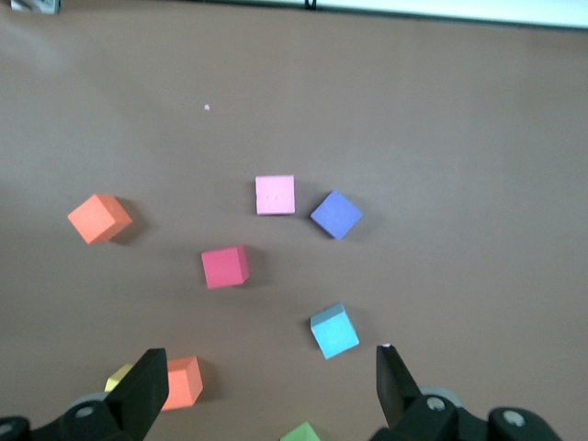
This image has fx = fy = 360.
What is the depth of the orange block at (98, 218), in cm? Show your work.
Real size ≈ 8.1 cm
Edges: (80, 233), (120, 203)
Size in pixels = √((120 - 80)² + (233 - 203)²) = 50 px
Depth = focal length × real size / size in pixels = 360 × 8.1 / 50 = 58.3 cm
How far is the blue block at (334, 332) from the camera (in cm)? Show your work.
Real size ≈ 7.0 cm
Edges: (324, 311), (344, 351)
Size in pixels = √((344 - 324)² + (351 - 311)²) = 45 px
Depth = focal length × real size / size in pixels = 360 × 7.0 / 45 = 56.0 cm
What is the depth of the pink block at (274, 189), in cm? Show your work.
Real size ≈ 6.0 cm
Edges: (274, 175), (276, 213)
Size in pixels = √((276 - 274)² + (213 - 175)²) = 38 px
Depth = focal length × real size / size in pixels = 360 × 6.0 / 38 = 56.8 cm
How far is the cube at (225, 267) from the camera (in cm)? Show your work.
Real size ≈ 6.1 cm
Edges: (222, 249), (229, 286)
Size in pixels = √((229 - 222)² + (286 - 249)²) = 38 px
Depth = focal length × real size / size in pixels = 360 × 6.1 / 38 = 57.8 cm
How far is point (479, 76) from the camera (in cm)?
60.4
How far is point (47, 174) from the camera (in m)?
0.649
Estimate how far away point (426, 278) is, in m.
0.619
